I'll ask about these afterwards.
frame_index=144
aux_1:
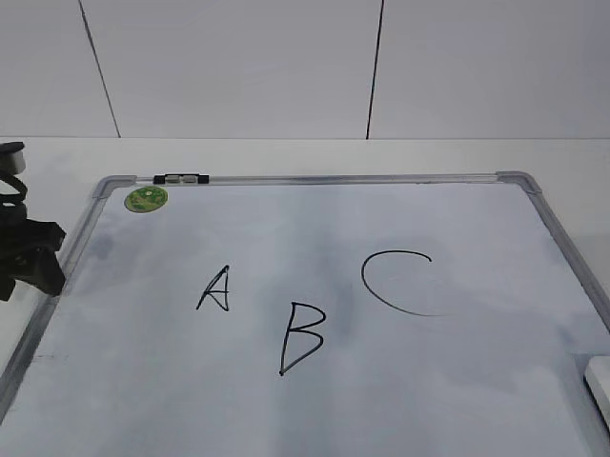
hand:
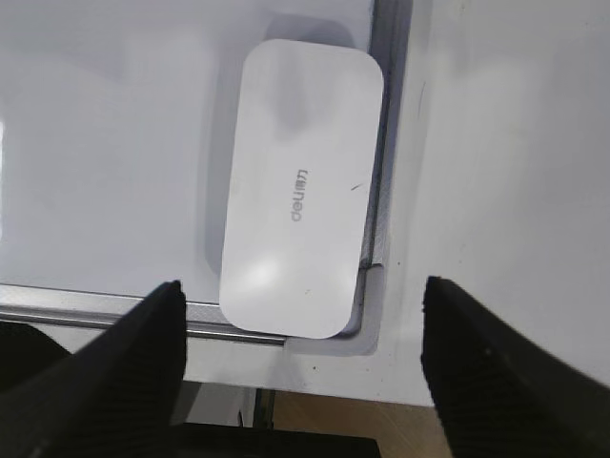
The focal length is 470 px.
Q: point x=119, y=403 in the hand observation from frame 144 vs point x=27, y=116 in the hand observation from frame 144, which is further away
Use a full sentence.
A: The farther one is point x=27, y=116 in the hand observation from frame 144.
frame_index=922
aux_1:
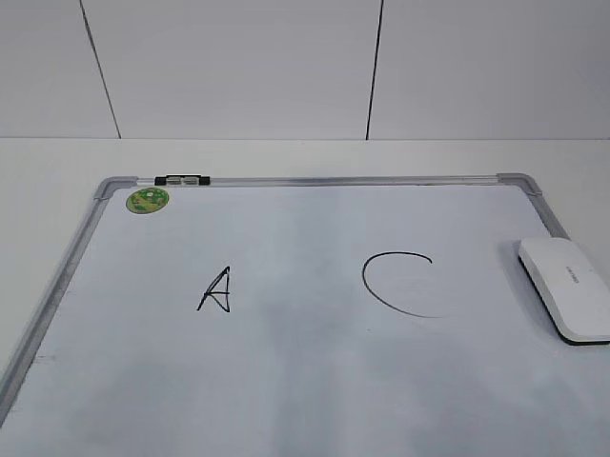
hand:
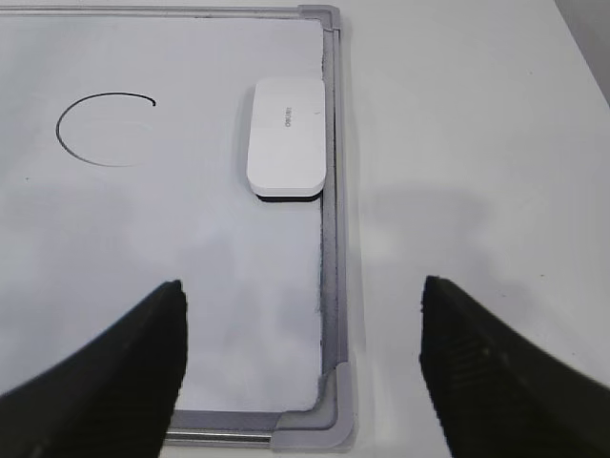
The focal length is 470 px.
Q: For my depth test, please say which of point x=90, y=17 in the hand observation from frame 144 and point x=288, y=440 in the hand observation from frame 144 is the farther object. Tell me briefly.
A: point x=288, y=440 in the hand observation from frame 144
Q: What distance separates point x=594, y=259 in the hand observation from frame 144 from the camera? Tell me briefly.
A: 25.1 cm from the camera.
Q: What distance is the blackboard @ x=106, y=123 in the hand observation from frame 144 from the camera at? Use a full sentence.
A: The blackboard @ x=106, y=123 in the hand observation from frame 144 sits about 23.6 cm away.
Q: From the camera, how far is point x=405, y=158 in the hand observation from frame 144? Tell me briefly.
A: Roughly 24.5 cm from the viewpoint.
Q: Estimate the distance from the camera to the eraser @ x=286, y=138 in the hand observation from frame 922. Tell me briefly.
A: Roughly 37.4 cm.
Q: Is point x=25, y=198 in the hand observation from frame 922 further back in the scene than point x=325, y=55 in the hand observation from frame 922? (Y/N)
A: N
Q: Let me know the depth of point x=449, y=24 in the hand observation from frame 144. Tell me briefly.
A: 23.5 cm.
